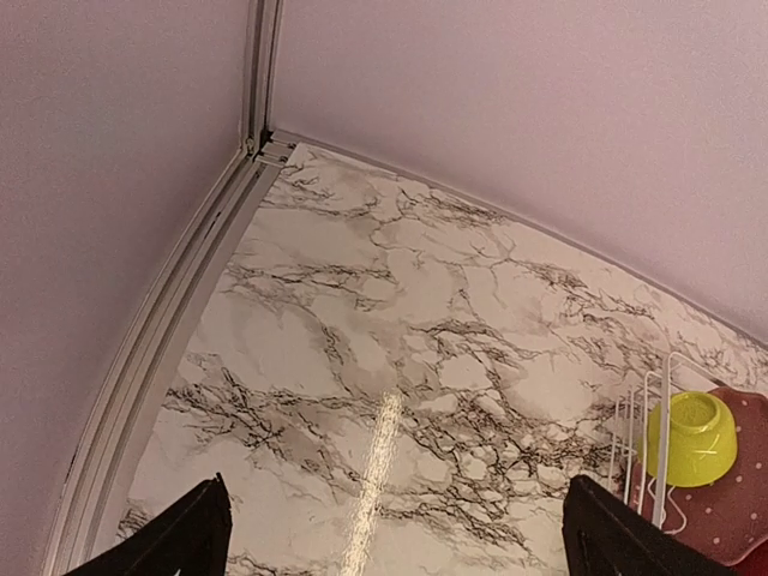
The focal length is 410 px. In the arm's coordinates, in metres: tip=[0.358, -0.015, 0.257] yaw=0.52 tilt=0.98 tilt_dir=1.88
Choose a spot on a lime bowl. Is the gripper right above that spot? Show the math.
Lime bowl: at (702, 426)
Going straight down, the gripper lands at: (310, 504)
Error right in the picture: about 0.328 m
Error up in the picture: about 0.031 m
Picture right, in the arm's axes = (cos(yaw), sin(yaw)) = (cos(0.52), sin(0.52)) = (0.868, 0.497)
Picture up, in the arm's axes = (-sin(yaw), cos(yaw)) = (-0.497, 0.868)
Move = error right * picture right + error up * picture up = 0.328 * (0.868, 0.497) + 0.031 * (-0.497, 0.868) = (0.269, 0.190) m
New position = tip + move = (0.358, -0.015) + (0.269, 0.190) = (0.627, 0.175) m
Distance to move = sqrt(0.269^2 + 0.190^2) = 0.329 m
Lined up (within 0.02 m)? 0.329 >= 0.02, so no
